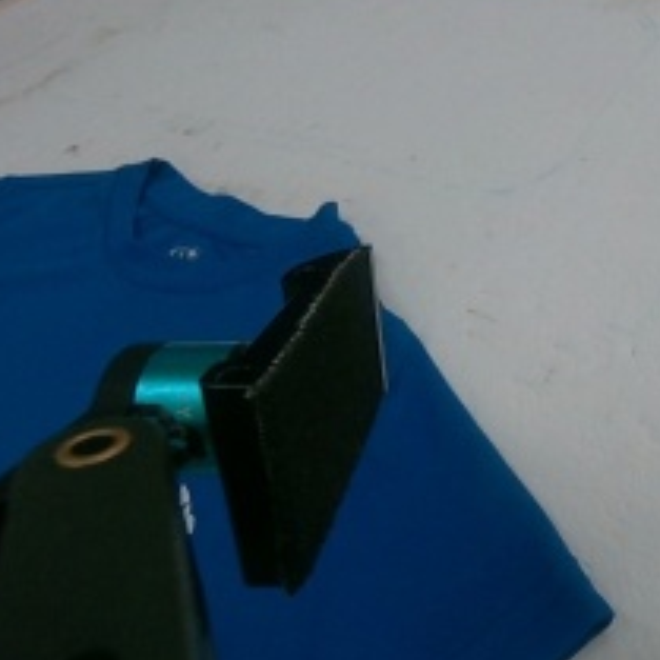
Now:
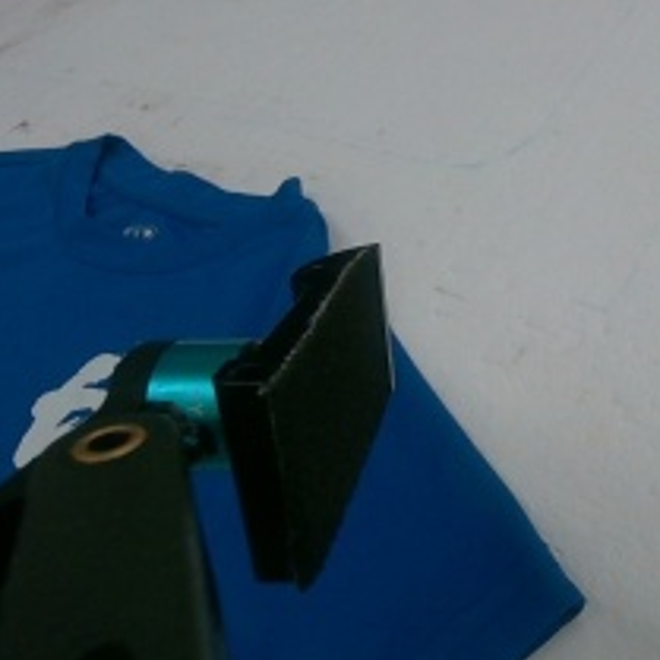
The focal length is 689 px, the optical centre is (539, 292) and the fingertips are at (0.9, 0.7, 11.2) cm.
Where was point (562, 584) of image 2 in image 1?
[591, 598]
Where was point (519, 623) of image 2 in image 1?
[546, 636]
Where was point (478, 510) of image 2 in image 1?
[509, 525]
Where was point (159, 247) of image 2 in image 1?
[202, 267]
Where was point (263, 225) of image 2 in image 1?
[301, 247]
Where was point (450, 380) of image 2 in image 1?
[482, 400]
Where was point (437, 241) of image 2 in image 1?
[468, 264]
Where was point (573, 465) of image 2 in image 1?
[601, 484]
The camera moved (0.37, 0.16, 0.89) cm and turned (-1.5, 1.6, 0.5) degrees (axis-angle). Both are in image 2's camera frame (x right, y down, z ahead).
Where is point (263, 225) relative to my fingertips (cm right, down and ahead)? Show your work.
In image 1: (301, 247)
Lens distortion: small, but the point shifts too little to triangulate reliably
Estimated depth ≈ 28.1 cm
Right of the camera = (x - centre x) × depth / focal length = (263 - 539) × 28.1 / 689 = -11.3 cm
Down from the camera = (y - centre y) × depth / focal length = (225 - 292) × 28.1 / 689 = -2.7 cm
Offset = (right, down, depth) - fingertips = (-11.3, -2.7, 28.1) - (0.9, 0.7, 11.2) = (-12.2, -3.4, 16.9) cm
Between the fingers? no
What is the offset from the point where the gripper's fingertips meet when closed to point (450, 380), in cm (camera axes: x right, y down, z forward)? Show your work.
In image 1: (482, 400)
Lens distortion: small, but the point shifts too little to triangulate reliably
Estimated depth ≈ 22.8 cm
Right of the camera = (x - centre x) × depth / focal length = (450 - 539) × 22.8 / 689 = -2.9 cm
Down from the camera = (y - centre y) × depth / focal length = (380 - 292) × 22.8 / 689 = 2.9 cm
Offset = (right, down, depth) - fingertips = (-2.9, 2.9, 22.8) - (0.9, 0.7, 11.2) = (-3.8, 2.2, 11.6) cm
Between the fingers? no
